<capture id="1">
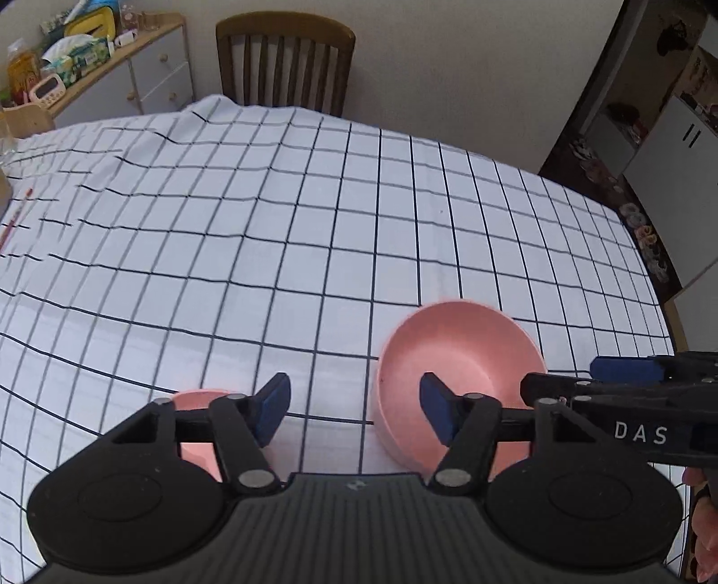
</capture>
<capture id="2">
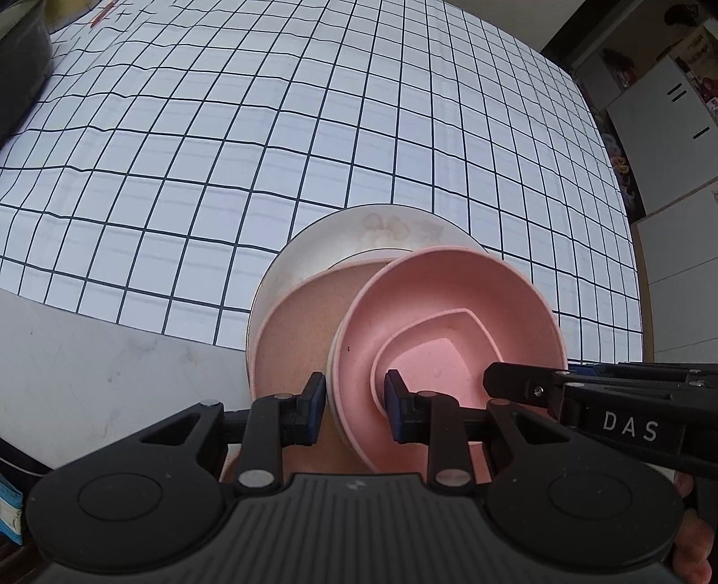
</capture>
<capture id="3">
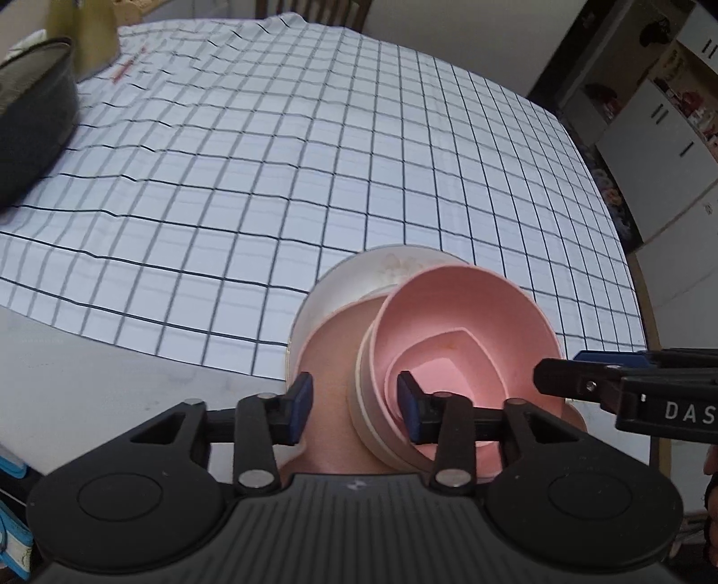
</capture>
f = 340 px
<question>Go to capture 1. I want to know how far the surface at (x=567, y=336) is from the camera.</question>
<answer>roughly 273 millimeters</answer>
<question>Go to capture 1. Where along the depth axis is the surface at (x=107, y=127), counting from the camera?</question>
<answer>roughly 352 millimeters</answer>
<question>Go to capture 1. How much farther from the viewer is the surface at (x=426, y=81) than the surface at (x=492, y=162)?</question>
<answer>roughly 472 millimeters</answer>
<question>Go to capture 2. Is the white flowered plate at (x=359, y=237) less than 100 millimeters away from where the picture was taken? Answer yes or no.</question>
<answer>no</answer>
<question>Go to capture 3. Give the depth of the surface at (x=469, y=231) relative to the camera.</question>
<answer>roughly 347 millimeters</answer>
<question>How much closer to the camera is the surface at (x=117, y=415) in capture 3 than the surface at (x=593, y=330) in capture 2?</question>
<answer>117 millimeters</answer>
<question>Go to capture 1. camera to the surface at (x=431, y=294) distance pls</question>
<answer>roughly 277 millimeters</answer>
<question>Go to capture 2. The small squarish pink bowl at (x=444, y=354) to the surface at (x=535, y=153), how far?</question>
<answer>roughly 339 millimeters</answer>
